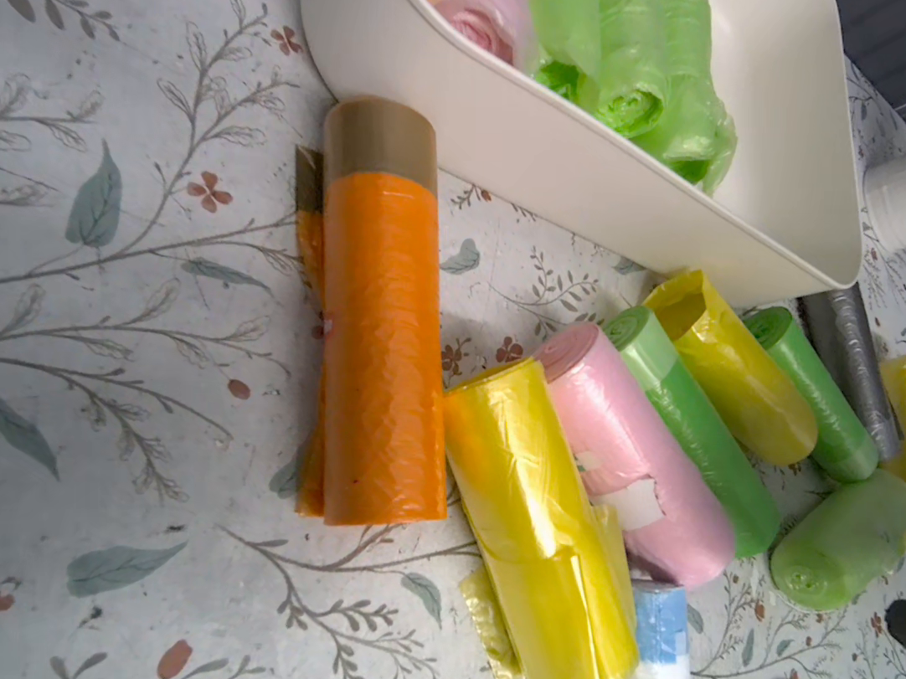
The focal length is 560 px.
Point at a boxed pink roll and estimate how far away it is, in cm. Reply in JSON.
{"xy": [640, 473], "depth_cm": 25.4}
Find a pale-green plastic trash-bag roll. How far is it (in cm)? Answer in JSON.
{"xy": [690, 138], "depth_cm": 31.7}
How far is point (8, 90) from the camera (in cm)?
17.4
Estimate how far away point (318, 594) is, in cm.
20.6
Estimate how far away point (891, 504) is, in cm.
40.6
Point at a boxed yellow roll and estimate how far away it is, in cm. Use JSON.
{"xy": [551, 547], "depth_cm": 21.5}
